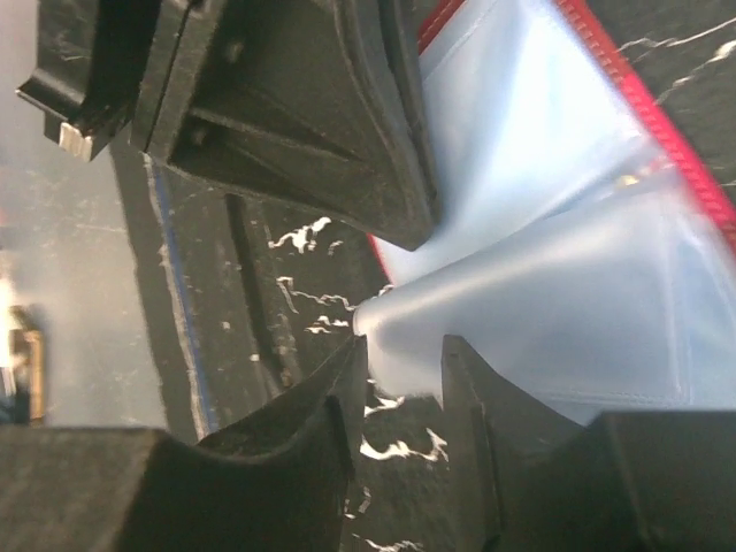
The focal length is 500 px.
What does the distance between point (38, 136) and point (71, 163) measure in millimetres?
87

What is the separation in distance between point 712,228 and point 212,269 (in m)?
0.246

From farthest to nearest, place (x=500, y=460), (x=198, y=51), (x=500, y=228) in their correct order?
(x=500, y=228) > (x=198, y=51) > (x=500, y=460)

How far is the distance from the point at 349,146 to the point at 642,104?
0.246ft

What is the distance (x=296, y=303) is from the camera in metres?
0.235

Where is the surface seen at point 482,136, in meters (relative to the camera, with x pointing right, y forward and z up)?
(0.035, 0.150, 0.042)

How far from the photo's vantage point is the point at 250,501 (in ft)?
0.173

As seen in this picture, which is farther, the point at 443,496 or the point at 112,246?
the point at 112,246

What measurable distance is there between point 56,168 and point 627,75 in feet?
1.537

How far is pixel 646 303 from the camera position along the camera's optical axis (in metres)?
0.123

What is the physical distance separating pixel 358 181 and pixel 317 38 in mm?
41

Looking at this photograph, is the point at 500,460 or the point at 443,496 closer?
the point at 500,460

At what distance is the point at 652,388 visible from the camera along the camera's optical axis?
0.124m

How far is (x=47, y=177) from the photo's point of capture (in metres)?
0.472

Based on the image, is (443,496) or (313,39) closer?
(313,39)

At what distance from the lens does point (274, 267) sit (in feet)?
0.810

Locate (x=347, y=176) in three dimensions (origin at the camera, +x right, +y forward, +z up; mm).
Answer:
(-5, 138, 27)

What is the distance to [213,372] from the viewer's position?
0.300 metres

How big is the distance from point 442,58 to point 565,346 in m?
0.096

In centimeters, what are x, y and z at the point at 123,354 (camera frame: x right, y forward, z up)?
(-18.1, 38.5, -5.9)

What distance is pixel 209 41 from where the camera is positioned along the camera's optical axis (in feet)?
0.333

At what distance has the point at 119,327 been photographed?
38.7 centimetres

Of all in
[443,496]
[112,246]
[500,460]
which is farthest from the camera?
[112,246]
